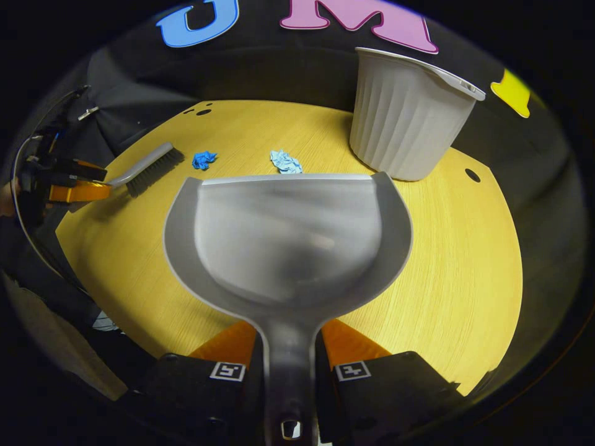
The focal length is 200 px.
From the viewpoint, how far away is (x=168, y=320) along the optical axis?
0.18 meters

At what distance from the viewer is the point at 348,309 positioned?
0.12m

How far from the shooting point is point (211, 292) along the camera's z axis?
127mm

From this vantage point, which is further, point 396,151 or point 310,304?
point 396,151

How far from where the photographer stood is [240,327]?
11.1cm

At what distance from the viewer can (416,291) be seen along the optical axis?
20.6cm

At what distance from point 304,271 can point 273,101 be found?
62.2 centimetres

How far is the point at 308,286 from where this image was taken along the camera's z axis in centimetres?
15.5

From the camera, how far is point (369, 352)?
79 mm

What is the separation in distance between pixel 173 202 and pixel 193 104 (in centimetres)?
73.0

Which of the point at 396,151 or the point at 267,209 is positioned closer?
the point at 267,209

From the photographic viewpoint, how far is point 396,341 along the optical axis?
171mm

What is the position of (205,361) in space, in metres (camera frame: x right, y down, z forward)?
(-0.041, 0.073, 0.063)

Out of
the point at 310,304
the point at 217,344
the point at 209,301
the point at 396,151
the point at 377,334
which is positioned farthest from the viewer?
the point at 396,151

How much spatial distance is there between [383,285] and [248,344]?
0.316 ft

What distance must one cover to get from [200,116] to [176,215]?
0.54 metres

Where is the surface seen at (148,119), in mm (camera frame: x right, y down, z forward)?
(-559, -461, 494)

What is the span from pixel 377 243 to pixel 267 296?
0.11 m

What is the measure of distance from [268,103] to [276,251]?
1.909 feet

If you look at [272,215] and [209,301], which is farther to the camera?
[272,215]

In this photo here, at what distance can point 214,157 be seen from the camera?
13.21 inches

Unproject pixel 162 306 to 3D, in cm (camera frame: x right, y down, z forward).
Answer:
(-17.2, 12.2, 18.9)

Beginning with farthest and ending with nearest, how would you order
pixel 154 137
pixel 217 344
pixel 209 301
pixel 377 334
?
pixel 154 137 → pixel 377 334 → pixel 209 301 → pixel 217 344
